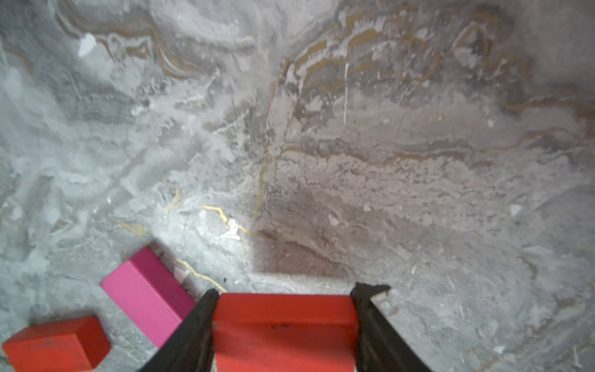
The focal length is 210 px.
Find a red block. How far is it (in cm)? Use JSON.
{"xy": [273, 332], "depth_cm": 8.0}
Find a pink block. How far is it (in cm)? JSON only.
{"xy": [141, 285], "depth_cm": 11.8}
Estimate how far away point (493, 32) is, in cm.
9.4
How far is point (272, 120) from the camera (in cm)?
10.9
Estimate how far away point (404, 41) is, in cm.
9.7
